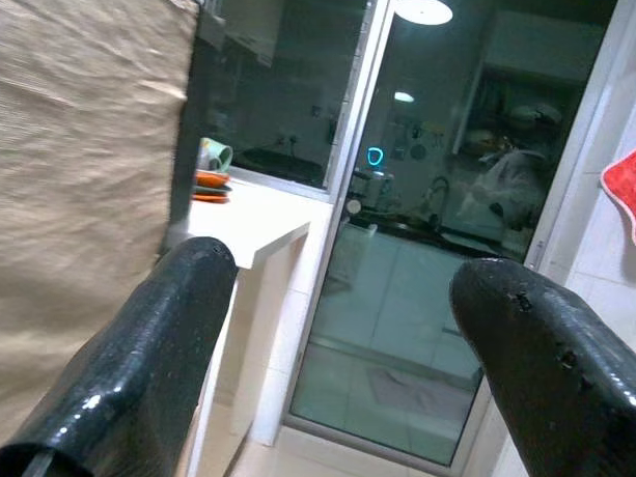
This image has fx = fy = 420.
Need depth of the spot at pixel x=558, y=354 from the camera. [centimeters] Number only.

6.7

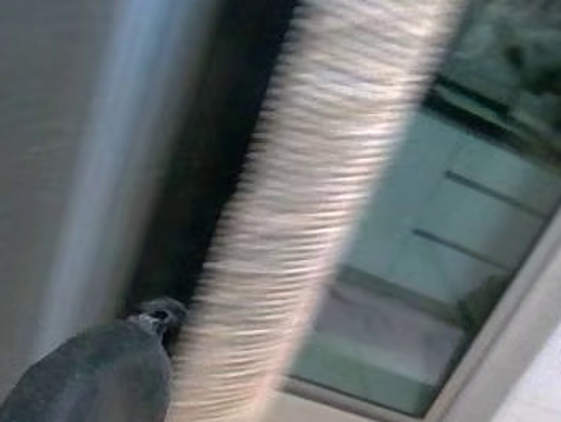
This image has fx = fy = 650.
Need depth of the spot at pixel x=297, y=203 from the camera. [centimeters] Number only.

10.1

